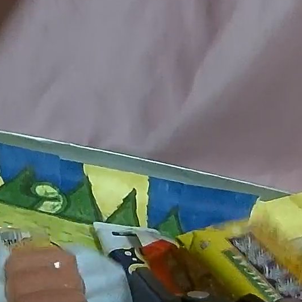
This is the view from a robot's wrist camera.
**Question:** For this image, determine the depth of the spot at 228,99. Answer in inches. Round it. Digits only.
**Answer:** 16

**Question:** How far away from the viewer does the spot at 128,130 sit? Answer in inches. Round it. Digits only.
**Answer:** 16

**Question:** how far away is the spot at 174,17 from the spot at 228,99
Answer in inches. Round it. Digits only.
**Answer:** 4

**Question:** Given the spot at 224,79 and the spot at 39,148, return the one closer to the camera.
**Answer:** spot at 39,148

